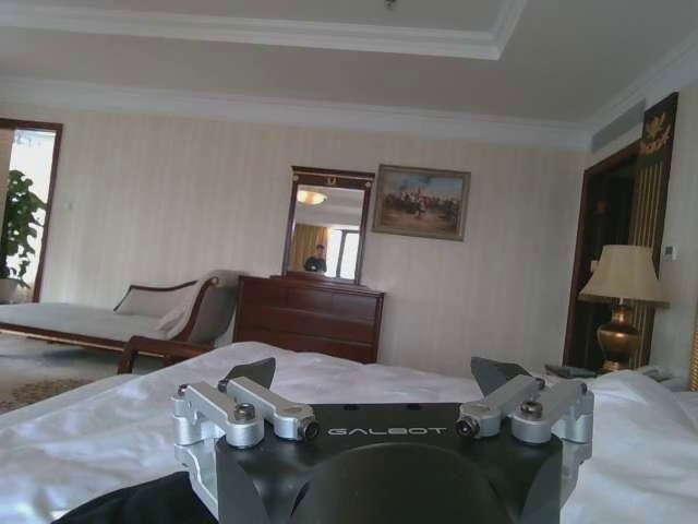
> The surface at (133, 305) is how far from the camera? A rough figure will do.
12 ft.
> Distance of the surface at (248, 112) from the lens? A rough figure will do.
13 ft.
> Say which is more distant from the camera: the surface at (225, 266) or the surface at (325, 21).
The surface at (225, 266).
